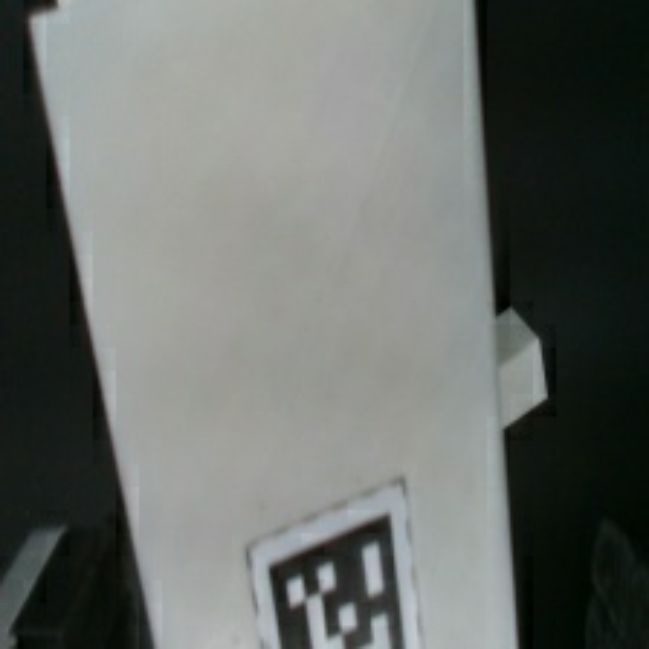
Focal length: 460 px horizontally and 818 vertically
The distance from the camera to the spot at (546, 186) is 0.252 m.
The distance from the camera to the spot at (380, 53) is 0.061 m.
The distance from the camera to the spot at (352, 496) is 0.070 m.
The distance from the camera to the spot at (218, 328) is 0.064 m.
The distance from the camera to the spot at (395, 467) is 0.070 m.
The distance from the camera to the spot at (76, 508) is 0.253 m.
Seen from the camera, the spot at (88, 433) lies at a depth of 0.246 m.
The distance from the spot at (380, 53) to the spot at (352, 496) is 0.036 m.
